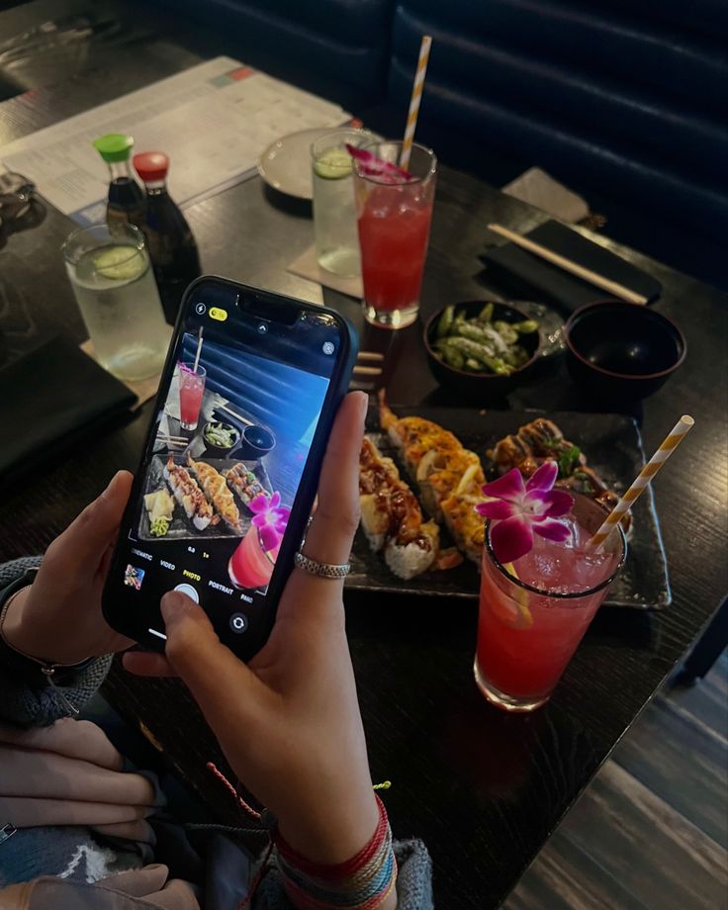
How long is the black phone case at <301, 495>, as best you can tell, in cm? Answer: 14.3 cm
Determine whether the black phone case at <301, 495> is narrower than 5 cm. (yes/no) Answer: no
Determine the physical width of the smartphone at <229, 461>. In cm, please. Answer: 6.9 cm
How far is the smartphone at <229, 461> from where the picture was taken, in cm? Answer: 40.2 cm
